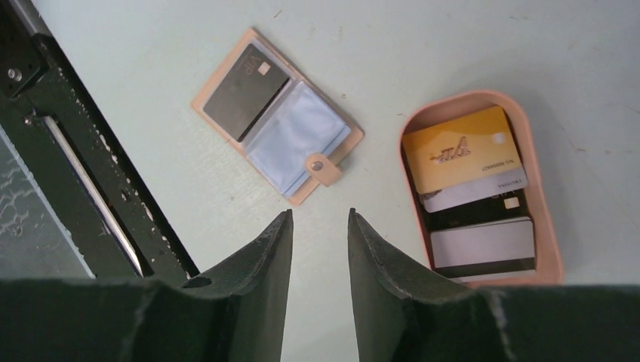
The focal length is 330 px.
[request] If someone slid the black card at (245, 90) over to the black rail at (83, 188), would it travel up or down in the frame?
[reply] Down
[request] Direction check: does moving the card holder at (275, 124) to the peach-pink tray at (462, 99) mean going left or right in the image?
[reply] Right
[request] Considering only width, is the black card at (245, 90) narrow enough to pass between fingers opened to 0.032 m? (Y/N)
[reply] N
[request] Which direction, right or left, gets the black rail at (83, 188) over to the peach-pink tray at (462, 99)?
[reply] Right
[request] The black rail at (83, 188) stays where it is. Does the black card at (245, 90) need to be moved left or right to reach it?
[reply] Left
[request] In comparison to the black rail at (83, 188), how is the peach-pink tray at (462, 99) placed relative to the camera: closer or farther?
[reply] Closer
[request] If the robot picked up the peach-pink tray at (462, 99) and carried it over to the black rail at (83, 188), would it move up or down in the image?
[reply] Down
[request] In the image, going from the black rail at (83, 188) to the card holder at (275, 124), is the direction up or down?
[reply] Up
